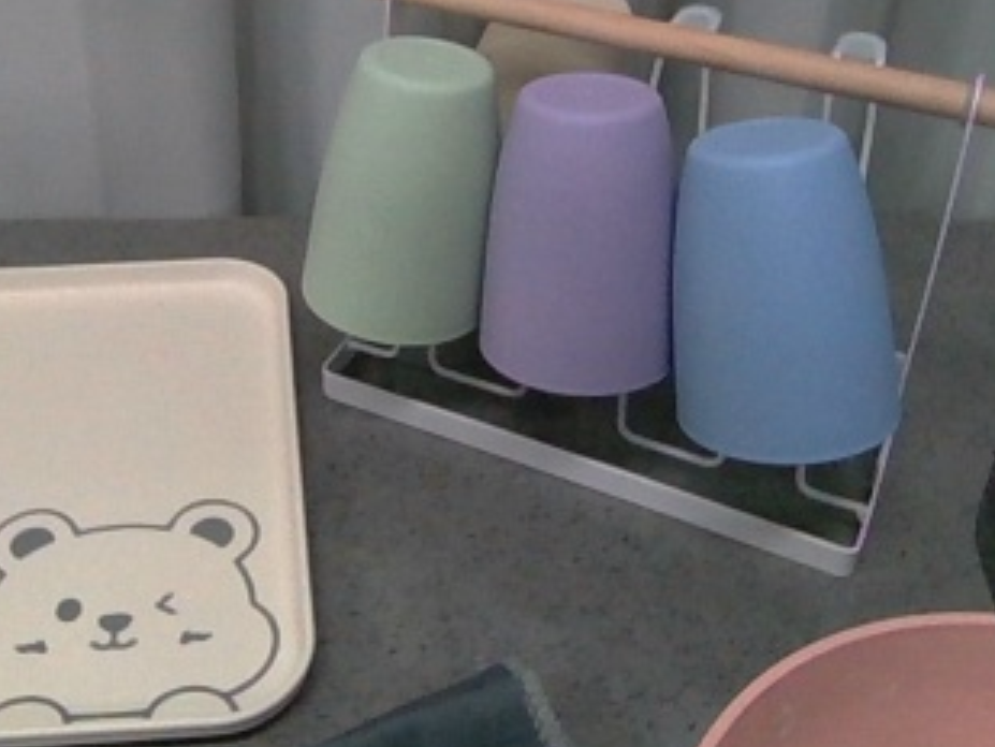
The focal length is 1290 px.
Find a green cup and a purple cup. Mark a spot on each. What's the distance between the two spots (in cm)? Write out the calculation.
Green cup: at (400, 210), depth ~ 48.2 cm
Purple cup: at (587, 162), depth ~ 44.5 cm
Offset in the image plane ~ 6.5 cm
Depth offset = 48.2 - 44.5 = 3.7 cm
Distance = sqrt(offset in the image plane**2 + depth offset**2) = sqrt(6.5**2 + 3.7**2) = 7.5 cm
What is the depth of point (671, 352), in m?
0.473
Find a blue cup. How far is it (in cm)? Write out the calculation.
Pixel: (787, 352)
Opposite edges: (774, 121), (792, 462)
Span in the image = sqrt((792 - 774)**2 + (462 - 121)**2) = 341 px
True span ~ 11.6 cm
Distance from the camera = focal length * true span / span in the image = 1290 * 11.6 / 341 = 43.9 cm
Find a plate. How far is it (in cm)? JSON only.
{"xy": [94, 416], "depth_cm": 55.2}
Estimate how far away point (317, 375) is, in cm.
58.4
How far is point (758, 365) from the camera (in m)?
0.429
